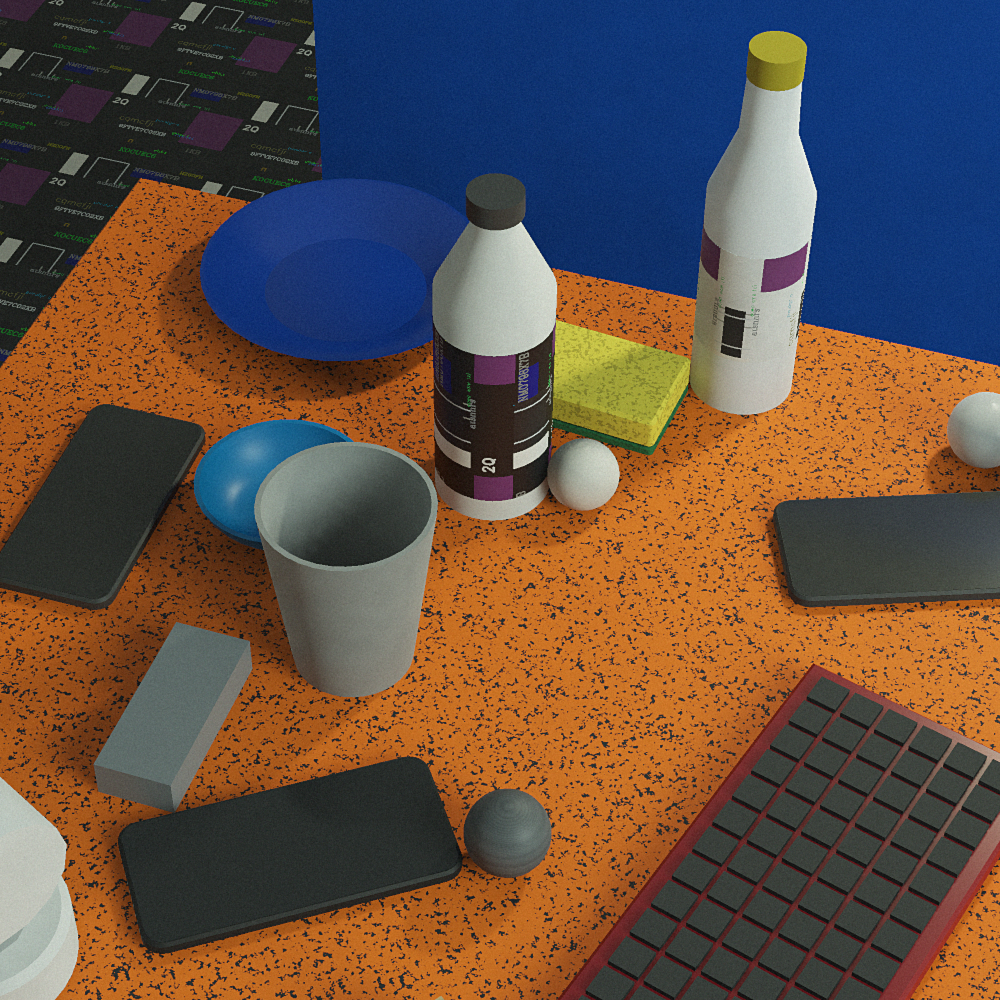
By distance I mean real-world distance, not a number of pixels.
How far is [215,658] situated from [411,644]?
0.100m

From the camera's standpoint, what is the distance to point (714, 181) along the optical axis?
124.6 cm

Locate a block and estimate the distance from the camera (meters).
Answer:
(173, 717), 1.137 meters

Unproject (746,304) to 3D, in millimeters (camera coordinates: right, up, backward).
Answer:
(137, 108, -1273)

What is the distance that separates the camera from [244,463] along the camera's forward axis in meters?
1.280

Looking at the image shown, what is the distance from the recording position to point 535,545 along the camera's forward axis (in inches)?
49.37

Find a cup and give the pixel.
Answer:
[347,526]

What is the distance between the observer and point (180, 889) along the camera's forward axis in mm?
1081

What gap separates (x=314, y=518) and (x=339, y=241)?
31.2 centimetres

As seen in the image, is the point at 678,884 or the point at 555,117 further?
the point at 555,117

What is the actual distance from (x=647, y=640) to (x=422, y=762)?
0.146 m

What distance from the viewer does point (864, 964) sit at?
1.045m

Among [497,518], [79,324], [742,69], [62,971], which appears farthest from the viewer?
[742,69]

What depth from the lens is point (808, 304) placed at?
1.790m

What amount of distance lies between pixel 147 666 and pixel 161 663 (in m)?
0.029

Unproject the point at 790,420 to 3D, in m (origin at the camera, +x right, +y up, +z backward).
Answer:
(0.168, 0.046, -1.327)

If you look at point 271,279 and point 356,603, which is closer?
point 356,603

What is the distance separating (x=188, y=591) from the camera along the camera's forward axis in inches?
48.31

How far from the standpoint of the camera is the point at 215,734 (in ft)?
3.791
